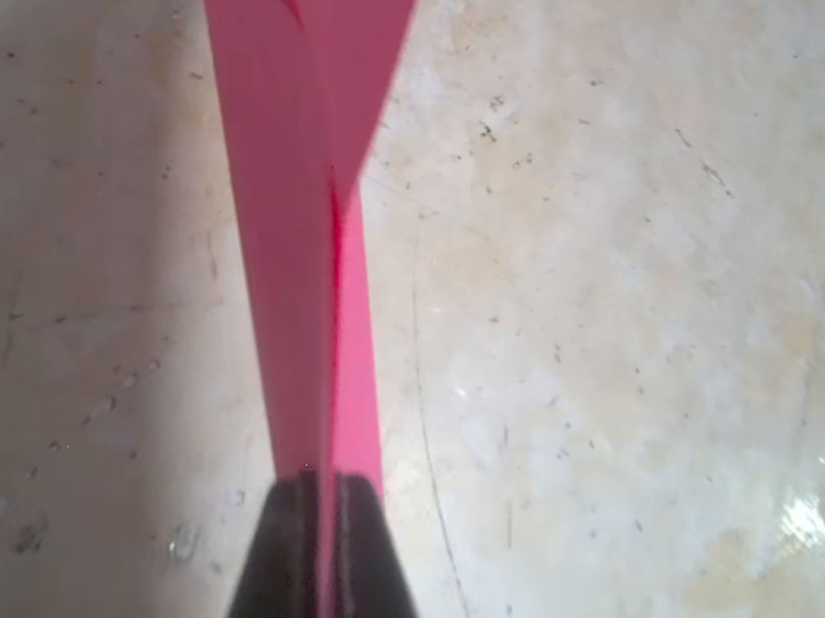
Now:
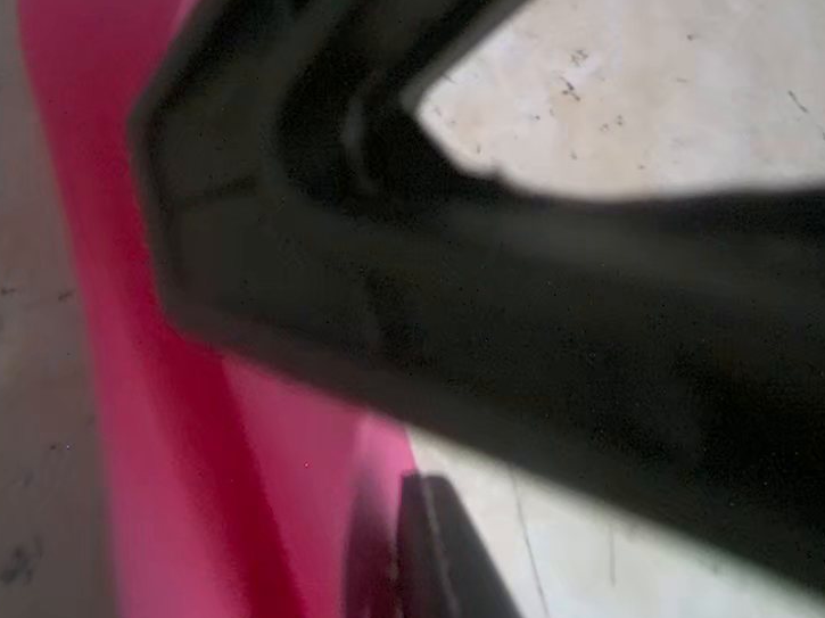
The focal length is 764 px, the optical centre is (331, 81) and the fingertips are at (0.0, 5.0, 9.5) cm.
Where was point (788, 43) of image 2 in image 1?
[677, 86]
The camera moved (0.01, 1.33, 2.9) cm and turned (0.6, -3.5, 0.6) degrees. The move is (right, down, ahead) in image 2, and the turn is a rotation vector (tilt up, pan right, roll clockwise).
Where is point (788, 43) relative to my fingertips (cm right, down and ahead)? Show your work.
Same point in image 1: (677, 86)
Lens distortion: small
Without the rotation = (677, 86) rotated by (-0.6, 3.5, -0.6) degrees = (735, 90)
Parallax in x = 735 − 788 = -53 px
Pixels from centre = 735 − 331 = 404 px
Depth = (focal length × move right − pixels from centre × move ahead) ÷ parallax = (764 × 0.01 − 404 × 2.9) ÷ (-53) = (7.64 − 1171.6) ÷ (-53) = -1163.96 ÷ (-53) = 22.0 cm
Right of the camera = (x − centre x) × depth ÷ focal length = (788 − 331) × 22.0 ÷ 764 = 13.2 cm
Down from the camera = (y − centre y) × depth ÷ focal length = (43 − 81) × 22.0 ÷ 764 = -1.1 cm
Offset = (right, down, depth) − fingertips = (13.2, -1.1, 22.0) − (0.0, 5.0, 9.5) = (13.2, -6.1, 12.5) cm
Between the fingers? no
